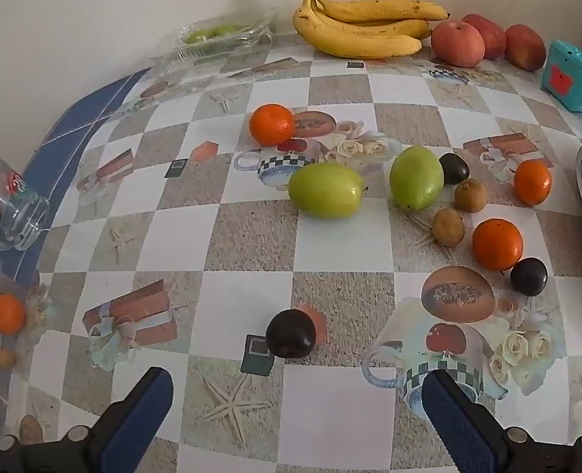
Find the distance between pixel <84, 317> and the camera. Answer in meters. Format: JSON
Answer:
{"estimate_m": 0.210}
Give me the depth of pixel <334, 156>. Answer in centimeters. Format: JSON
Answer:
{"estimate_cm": 24.5}
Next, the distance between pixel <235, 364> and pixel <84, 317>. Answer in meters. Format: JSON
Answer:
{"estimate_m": 0.152}
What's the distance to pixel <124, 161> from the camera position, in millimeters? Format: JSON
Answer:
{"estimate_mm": 307}
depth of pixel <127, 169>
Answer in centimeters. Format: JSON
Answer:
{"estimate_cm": 29.7}
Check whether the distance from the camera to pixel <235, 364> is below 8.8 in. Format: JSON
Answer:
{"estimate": true}
